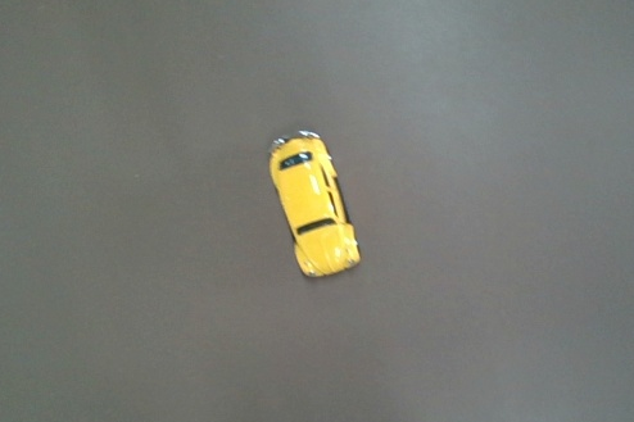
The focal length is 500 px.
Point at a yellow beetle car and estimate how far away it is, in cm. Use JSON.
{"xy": [306, 181], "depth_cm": 35.6}
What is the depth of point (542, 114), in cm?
37.8
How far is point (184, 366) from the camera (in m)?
0.413
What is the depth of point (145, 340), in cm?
41.2
